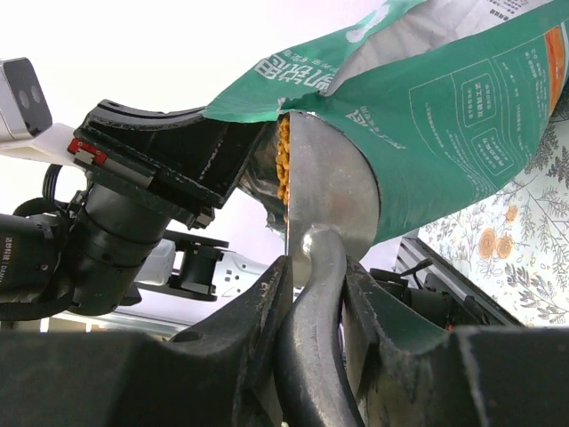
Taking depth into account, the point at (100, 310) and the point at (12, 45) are 29.1 in apart.
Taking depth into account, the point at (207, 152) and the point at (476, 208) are 15.9 in apart.
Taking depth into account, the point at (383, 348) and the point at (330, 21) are 31.5 in apart.
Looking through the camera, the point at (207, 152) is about 10.4 in away.
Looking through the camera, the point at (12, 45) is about 31.0 in away.
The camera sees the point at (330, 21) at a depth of 29.6 in.
